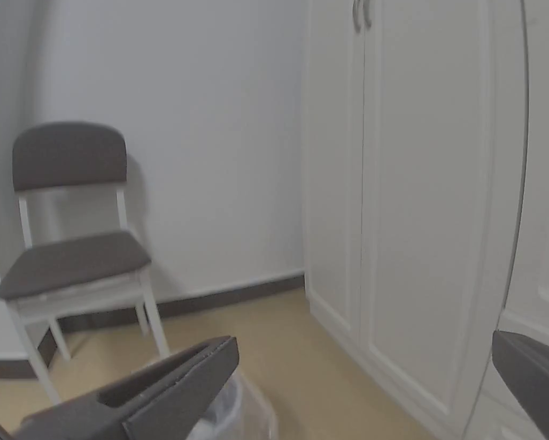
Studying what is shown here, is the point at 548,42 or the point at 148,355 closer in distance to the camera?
the point at 548,42

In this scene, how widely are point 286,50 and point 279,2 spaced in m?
0.226

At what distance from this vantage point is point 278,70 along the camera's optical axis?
1115 mm

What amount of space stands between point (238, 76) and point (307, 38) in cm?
33.2

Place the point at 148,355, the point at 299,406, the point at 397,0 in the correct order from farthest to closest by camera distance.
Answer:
the point at 148,355
the point at 299,406
the point at 397,0

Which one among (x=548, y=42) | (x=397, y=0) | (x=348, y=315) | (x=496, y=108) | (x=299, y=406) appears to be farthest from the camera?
(x=348, y=315)

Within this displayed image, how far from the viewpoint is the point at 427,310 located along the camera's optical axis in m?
0.488

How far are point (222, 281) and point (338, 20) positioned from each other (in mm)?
1101

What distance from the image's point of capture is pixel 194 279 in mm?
1221

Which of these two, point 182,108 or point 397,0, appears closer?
point 397,0

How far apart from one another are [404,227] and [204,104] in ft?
2.958

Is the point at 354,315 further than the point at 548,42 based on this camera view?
Yes

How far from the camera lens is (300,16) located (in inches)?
42.31

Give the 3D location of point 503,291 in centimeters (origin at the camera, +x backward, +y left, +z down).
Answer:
(-31.9, -34.0, 11.8)

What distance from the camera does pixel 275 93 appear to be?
113.8cm

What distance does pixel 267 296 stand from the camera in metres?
1.343

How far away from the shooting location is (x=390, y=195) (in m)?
0.559

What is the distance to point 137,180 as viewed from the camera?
106.2cm

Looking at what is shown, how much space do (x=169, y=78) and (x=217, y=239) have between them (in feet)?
2.173

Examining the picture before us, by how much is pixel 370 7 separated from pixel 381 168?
403mm

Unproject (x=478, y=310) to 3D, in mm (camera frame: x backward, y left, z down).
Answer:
(-369, -331, 161)

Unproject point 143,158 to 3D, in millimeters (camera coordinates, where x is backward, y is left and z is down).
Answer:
(-1050, 510, -224)

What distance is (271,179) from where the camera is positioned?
1.224 meters
